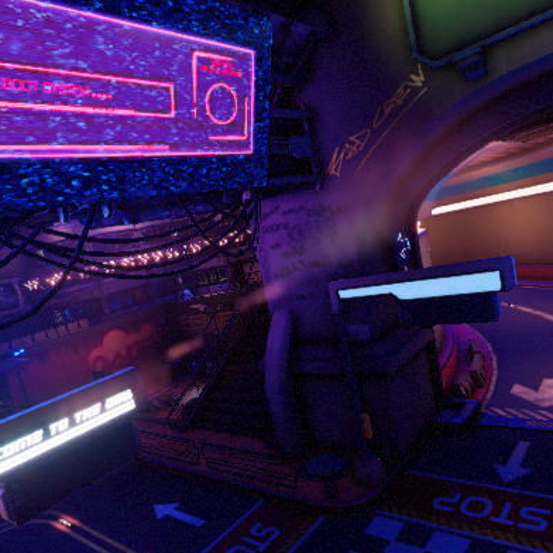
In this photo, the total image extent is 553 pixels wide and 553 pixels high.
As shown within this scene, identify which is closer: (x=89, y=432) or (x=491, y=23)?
(x=89, y=432)

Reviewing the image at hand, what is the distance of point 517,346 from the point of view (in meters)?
28.2

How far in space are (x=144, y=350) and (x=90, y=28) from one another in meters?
30.1

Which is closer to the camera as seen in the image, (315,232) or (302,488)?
(302,488)

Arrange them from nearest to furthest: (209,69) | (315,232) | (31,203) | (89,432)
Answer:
(89,432) < (31,203) < (209,69) < (315,232)

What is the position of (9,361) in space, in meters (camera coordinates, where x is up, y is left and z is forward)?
(-5.15, 16.21, 25.00)

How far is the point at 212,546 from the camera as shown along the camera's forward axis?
45.4ft

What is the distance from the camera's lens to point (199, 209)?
614 inches

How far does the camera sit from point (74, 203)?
905cm

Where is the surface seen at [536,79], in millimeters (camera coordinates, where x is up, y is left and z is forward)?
(5809, -7689, 15647)

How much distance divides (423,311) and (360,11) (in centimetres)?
958

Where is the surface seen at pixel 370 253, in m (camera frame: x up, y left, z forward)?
(0.77, -3.40, 17.92)

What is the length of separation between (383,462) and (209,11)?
15.6 metres

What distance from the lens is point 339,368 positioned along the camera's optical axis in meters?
17.6

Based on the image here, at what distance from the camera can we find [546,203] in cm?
4341

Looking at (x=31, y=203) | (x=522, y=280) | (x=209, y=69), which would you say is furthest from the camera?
(x=522, y=280)

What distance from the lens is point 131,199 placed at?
34.4 feet

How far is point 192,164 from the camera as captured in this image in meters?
11.6

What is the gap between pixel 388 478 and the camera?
15.9 meters

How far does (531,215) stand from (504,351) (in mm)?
22363

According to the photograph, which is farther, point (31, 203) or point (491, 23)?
point (491, 23)

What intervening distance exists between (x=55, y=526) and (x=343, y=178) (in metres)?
17.7

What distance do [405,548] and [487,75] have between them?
43.8 ft
